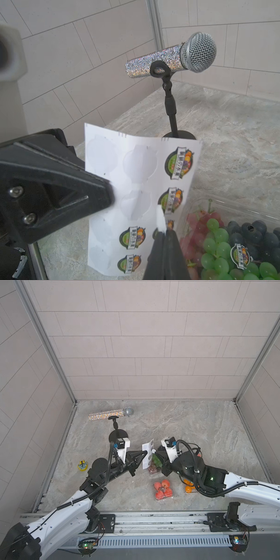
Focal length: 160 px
1. If you stretched a string from the round label at (239,256) straight to the spot at (155,160), how long would it be, in cm?
18.2
2. If you stretched a string from the spot at (117,78) straight to the sheet at (140,174), how long would it be, in cm?
65.0
3. If you stretched a string from the spot at (230,137) straight to the spot at (92,57), how long would it be, in cm?
53.5
4. If you stretched a string from the spot at (257,81) straight to the spot at (273,13), how long would it be, in cm?
17.0
5. Tell me the distance from the viewpoint to the sheet at (140,174). In cm, please.
9.1
6. What is the depth value of the round label at (239,256), in cm?
16.6
7. depth from camera for the spot at (257,81)
In cm, please.
48.5
